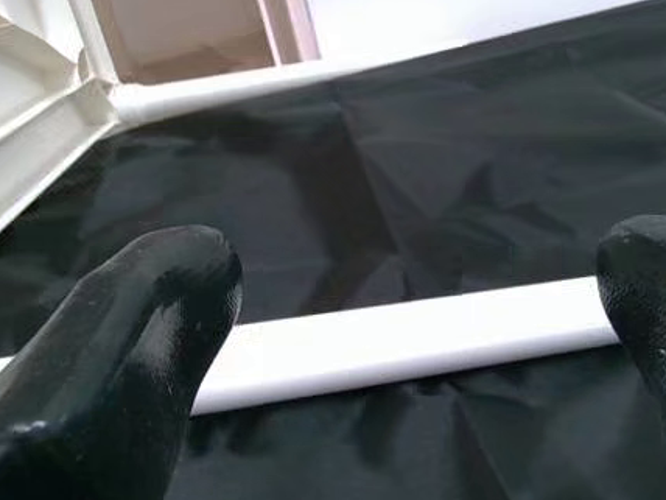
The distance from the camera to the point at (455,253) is 0.340 metres.
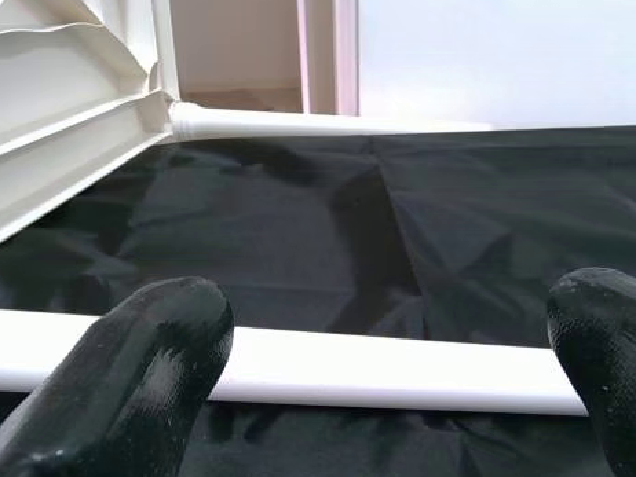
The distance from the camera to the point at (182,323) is 0.081 metres.
